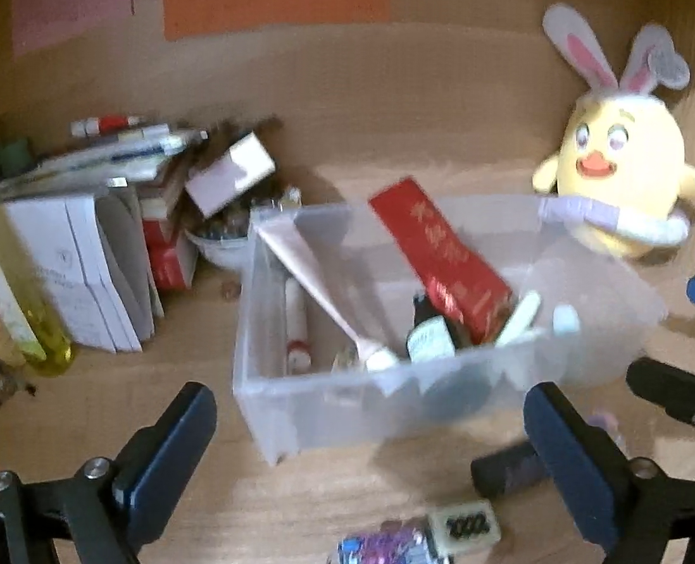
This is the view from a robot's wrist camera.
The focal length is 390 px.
If you measured from the camera, would point <561, 20> or point <125, 391> be closer?
Point <125, 391>
What is the depth value of point <102, 104>? Answer in cm.
About 30.1 cm
Is the distance from the camera to point <277, 82> greater than the distance to point <76, 250>?
Yep
Out of point <685, 273> and point <208, 473>, which is closer in?
Point <208, 473>
What's the as-the-crow-flies distance from point <685, 273> to point <277, 82>? Answer in cm.
About 49.3 cm
